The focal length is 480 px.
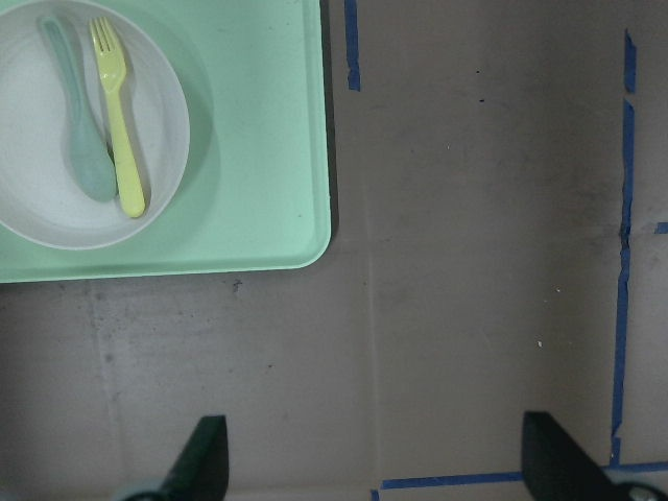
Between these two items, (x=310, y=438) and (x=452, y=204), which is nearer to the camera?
(x=452, y=204)

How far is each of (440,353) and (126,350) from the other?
0.291m

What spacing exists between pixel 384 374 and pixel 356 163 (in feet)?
0.648

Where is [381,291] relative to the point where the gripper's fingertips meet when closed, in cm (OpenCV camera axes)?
(2.7, -1.9, 28.1)

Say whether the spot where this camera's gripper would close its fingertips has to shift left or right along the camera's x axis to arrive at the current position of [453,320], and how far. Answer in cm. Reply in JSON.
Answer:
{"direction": "right", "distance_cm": 9.4}

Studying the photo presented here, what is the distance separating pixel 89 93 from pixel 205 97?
9.8cm

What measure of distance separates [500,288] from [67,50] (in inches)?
16.76

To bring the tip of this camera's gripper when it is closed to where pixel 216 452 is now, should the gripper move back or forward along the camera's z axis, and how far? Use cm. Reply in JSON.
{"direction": "back", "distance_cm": 2.8}

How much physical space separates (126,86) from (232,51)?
9.4 cm

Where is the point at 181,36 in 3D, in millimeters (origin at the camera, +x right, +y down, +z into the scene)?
(-133, -176, 401)

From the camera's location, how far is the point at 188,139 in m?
0.405

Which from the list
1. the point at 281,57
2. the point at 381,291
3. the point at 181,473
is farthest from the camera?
the point at 381,291

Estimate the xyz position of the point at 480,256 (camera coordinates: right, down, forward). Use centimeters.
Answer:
(12.7, 0.8, 43.7)

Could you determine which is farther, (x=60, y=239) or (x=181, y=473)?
(x=60, y=239)

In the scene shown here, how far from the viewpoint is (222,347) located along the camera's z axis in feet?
1.463

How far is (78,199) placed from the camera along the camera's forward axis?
0.421 metres

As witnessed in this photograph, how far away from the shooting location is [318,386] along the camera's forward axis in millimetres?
455

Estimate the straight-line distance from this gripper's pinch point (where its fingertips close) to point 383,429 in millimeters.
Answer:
326

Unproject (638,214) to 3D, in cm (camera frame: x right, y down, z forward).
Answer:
(26.9, -3.0, 43.4)

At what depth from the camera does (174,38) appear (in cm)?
40.2

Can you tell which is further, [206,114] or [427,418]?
[427,418]

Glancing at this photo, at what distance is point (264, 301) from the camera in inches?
17.31

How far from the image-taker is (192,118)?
0.412 metres

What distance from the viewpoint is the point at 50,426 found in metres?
0.456

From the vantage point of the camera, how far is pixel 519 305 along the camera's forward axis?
446 mm

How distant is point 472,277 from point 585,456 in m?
0.329

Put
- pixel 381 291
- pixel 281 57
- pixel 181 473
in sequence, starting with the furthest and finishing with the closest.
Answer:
pixel 381 291 → pixel 281 57 → pixel 181 473
